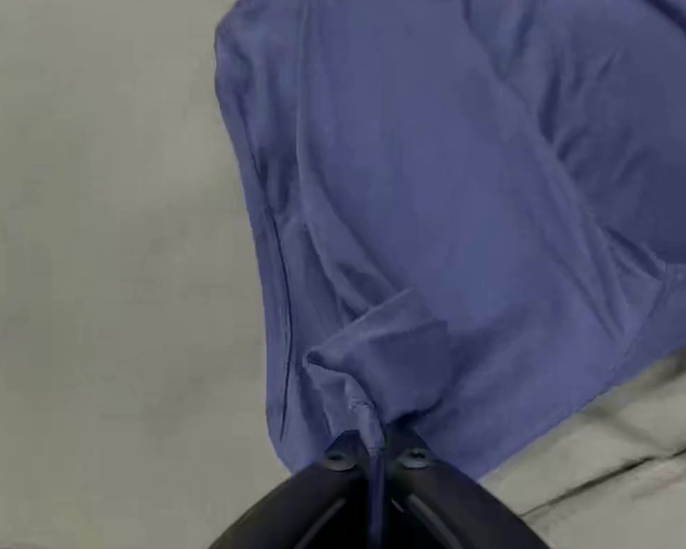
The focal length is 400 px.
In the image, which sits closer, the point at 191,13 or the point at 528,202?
the point at 528,202

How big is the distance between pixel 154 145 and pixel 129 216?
0.05m

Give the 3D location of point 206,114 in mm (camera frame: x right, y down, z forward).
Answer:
(-99, -113, 262)

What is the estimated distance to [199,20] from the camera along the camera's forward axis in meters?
0.30

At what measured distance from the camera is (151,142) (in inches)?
10.05

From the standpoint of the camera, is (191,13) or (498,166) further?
(191,13)

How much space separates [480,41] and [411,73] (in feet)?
0.23

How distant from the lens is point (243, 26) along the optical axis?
0.28 m

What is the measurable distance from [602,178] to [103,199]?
0.34 m

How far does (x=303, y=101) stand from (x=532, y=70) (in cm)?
17.9

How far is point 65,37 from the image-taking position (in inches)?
12.11

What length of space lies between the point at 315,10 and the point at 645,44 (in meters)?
0.32

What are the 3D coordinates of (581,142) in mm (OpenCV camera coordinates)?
(161, -89, 230)

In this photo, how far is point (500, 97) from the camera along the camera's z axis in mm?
247

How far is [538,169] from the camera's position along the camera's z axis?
0.697 ft

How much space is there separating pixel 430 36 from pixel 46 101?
0.34 metres

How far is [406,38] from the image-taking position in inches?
10.30

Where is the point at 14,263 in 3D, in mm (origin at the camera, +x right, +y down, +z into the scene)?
(-252, -5, 242)

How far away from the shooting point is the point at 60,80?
0.28 m

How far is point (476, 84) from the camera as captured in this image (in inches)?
9.89
